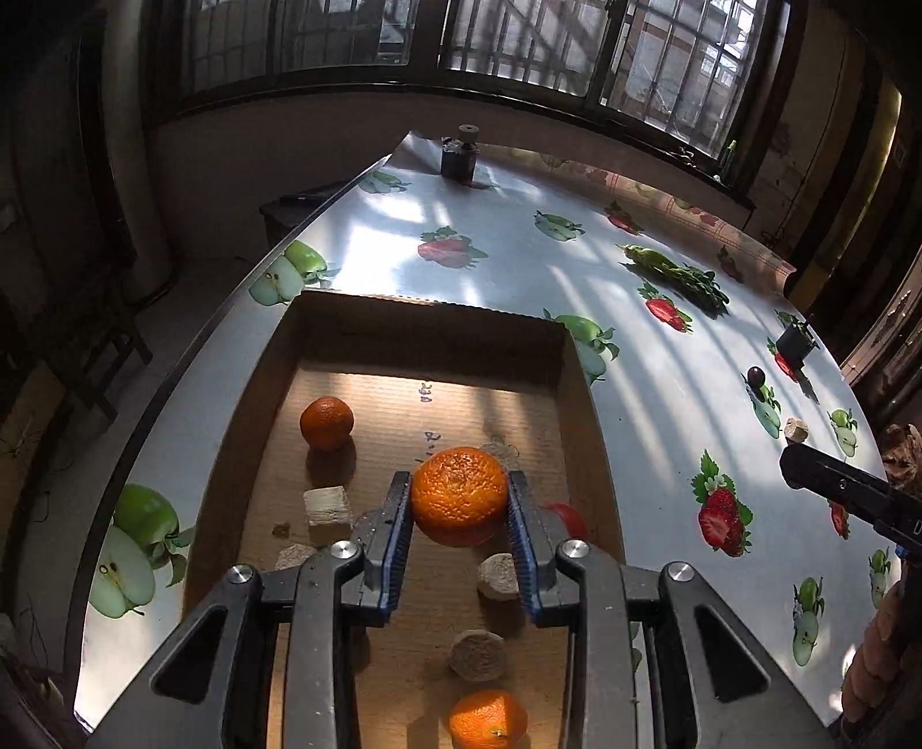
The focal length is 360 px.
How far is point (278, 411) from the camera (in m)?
0.207
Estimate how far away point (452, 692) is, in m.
0.125
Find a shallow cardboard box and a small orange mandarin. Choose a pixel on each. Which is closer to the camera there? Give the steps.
Shallow cardboard box: at (430, 378), depth ≈ 24.1 cm
Small orange mandarin: at (328, 422), depth ≈ 17.9 cm
Depths: 17.9 < 24.1
Answer: small orange mandarin
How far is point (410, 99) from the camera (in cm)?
87.0
